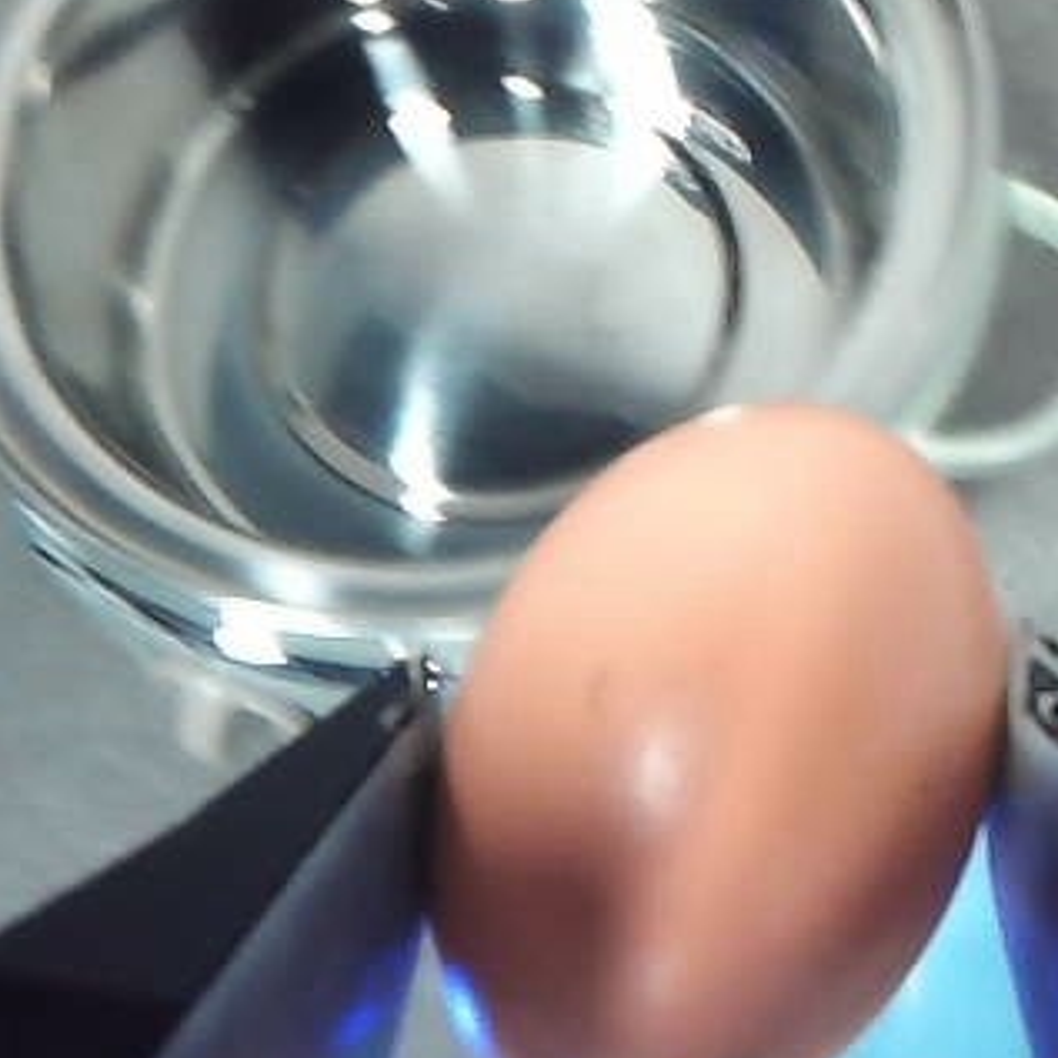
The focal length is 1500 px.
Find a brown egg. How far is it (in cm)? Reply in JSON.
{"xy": [722, 745], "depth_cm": 10.7}
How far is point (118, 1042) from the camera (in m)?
0.078
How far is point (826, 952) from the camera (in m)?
0.107
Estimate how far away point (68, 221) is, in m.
0.337
